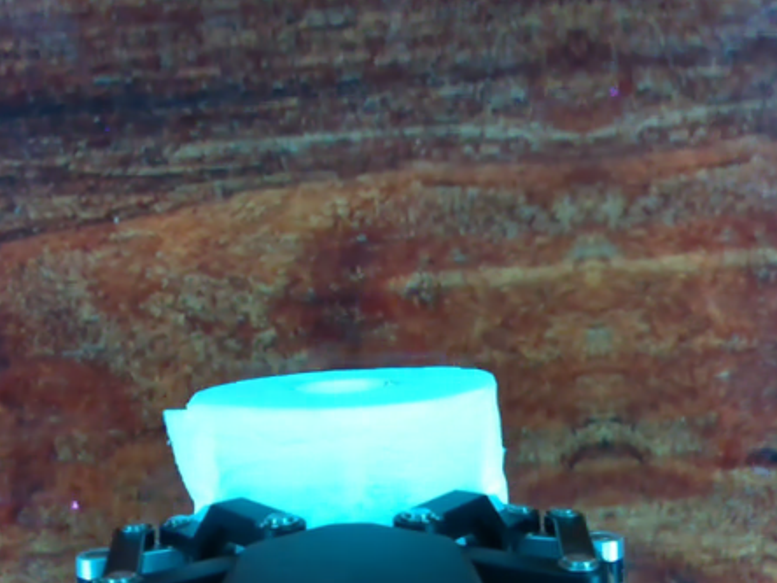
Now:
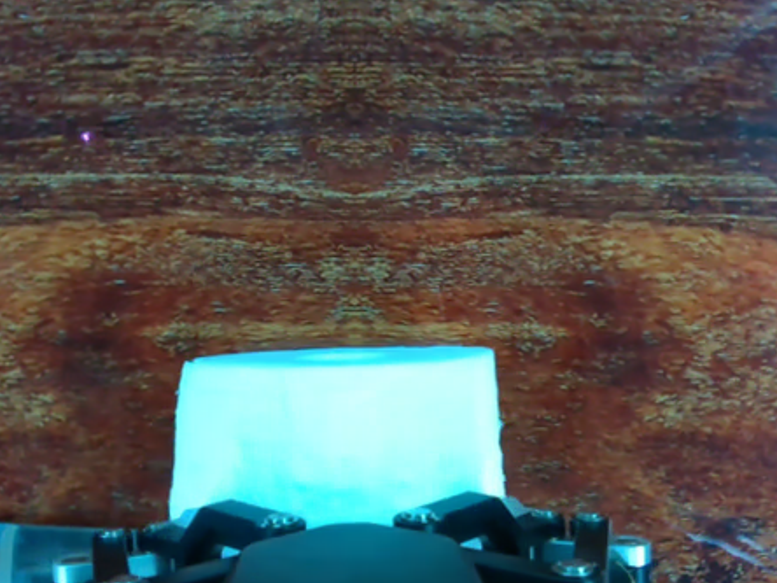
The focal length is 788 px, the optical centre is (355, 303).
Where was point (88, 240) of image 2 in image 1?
[329, 200]
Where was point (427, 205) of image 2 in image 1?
[656, 139]
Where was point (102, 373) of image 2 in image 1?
[352, 327]
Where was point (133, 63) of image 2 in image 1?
[361, 22]
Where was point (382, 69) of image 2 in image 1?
[603, 7]
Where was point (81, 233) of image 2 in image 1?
[322, 193]
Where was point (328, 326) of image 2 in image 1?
[566, 266]
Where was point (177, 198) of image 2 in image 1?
[411, 152]
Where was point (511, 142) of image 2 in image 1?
[733, 71]
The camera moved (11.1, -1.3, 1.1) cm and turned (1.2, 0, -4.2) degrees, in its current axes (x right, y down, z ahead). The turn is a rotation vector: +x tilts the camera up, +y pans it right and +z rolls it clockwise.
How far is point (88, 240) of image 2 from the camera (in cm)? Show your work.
Match in image 1: (329, 200)
Lens distortion: small
With the camera's turn undone = (329, 200) rotated by (-1.2, 0, 4.2) degrees = (336, 215)
Shift in x = 336 − 88 = 248 px
Pixels from centre = 336 − 355 = -19 px
Depth = (focal length × move right − pixels from centre × move ahead) ÷ shift = (788 × 11.1 − (-19) × 1.1) ÷ 248 = (8746.8 − (-20.9)) ÷ 248 = 8767.7 ÷ 248 = 35.4 cm
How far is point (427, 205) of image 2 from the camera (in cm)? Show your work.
Match in image 1: (656, 139)
Lens distortion: small
With the camera's turn undone = (656, 139) rotated by (-1.2, 0, 4.2) degrees = (665, 178)
Shift in x = 665 − 427 = 238 px
Pixels from centre = 665 − 355 = 310 px
Depth = (focal length × move right − pixels from centre × move ahead) ÷ shift = (788 × 11.1 − 310 × 1.1) ÷ 238 = (8746.8 − 341) ÷ 238 = 8405.8 ÷ 238 = 35.3 cm
